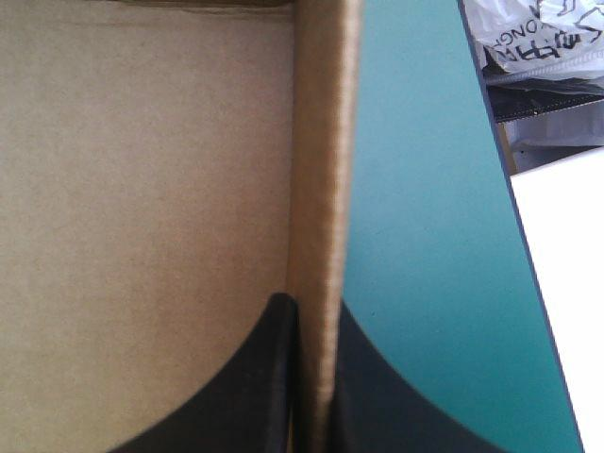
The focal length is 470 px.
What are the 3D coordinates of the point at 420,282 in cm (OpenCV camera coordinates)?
(5.7, 3.7, 22.1)

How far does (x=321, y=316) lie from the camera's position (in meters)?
0.090

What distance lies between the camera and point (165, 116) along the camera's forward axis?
176mm

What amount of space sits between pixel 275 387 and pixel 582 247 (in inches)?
13.19

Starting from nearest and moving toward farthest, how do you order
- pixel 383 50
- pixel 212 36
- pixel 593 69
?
1. pixel 212 36
2. pixel 383 50
3. pixel 593 69

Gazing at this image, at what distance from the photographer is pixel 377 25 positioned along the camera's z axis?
212 millimetres

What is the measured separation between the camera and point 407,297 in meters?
0.221

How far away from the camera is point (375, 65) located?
8.38 inches

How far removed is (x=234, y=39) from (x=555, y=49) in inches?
10.25

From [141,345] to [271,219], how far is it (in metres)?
0.071

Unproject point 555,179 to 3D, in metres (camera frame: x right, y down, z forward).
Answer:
(0.184, -0.018, 0.340)

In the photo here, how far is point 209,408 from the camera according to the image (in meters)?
0.070

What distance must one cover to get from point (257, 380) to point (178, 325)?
4.40 inches

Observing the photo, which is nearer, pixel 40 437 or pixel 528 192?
pixel 40 437

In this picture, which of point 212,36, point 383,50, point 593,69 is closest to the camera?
point 212,36

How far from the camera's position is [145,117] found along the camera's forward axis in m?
0.176

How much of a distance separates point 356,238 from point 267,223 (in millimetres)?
54

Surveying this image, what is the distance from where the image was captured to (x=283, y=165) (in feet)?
0.579

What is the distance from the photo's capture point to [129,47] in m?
0.175

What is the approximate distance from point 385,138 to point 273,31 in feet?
0.239

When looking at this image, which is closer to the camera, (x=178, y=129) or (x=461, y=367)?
(x=178, y=129)

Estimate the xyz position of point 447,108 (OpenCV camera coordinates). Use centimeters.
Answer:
(6.9, -4.5, 21.8)

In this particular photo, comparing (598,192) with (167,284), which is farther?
(598,192)
